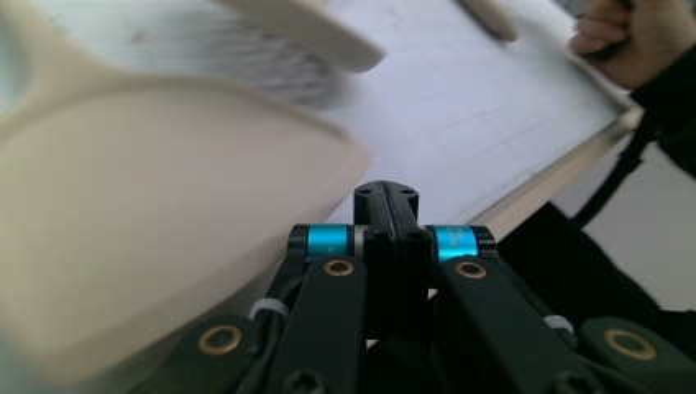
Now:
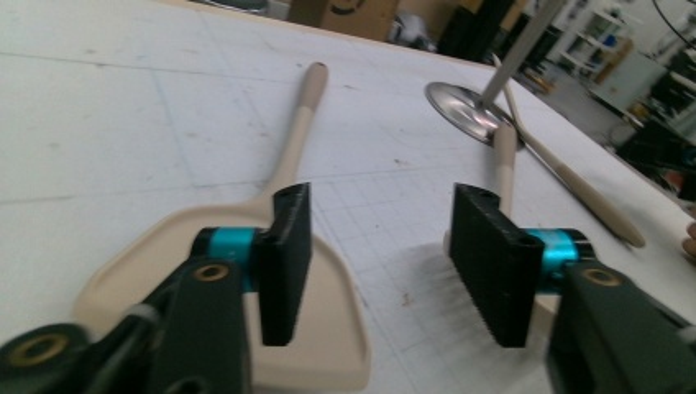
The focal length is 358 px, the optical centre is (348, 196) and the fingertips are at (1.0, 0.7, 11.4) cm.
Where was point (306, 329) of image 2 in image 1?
out of view
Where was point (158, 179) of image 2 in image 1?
out of view
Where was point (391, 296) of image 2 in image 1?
[114, 31]
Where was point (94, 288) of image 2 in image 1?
out of view
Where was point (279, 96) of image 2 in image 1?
out of view
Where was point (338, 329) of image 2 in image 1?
out of view
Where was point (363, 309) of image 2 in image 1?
[51, 35]
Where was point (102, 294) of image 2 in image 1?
out of view
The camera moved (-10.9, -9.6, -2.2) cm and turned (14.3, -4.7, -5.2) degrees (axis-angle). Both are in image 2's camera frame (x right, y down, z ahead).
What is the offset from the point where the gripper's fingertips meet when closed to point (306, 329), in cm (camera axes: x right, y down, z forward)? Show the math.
Same point in image 1: out of view, so can't triangulate
Depth by eye ~ 15.2 cm
Right of the camera = (x - centre x) * depth / focal length = (306 - 348) * 15.2 / 358 = -1.8 cm
Down from the camera = (y - centre y) * depth / focal length = (329 - 196) * 15.2 / 358 = 5.6 cm
Offset = (right, down, depth) - fingertips = (-1.8, 5.6, 15.2) - (1.0, 0.7, 11.4) = (-2.8, 4.9, 3.8) cm
Between the fingers? no
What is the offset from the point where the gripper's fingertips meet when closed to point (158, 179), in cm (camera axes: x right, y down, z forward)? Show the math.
Same point in image 1: out of view, so can't triangulate
Depth by eye ~ 19.6 cm
Right of the camera = (x - centre x) * depth / focal length = (158 - 348) * 19.6 / 358 = -10.4 cm
Down from the camera = (y - centre y) * depth / focal length = (179 - 196) * 19.6 / 358 = -0.9 cm
Offset = (right, down, depth) - fingertips = (-10.4, -0.9, 19.6) - (1.0, 0.7, 11.4) = (-11.4, -1.6, 8.2) cm
Between the fingers? no
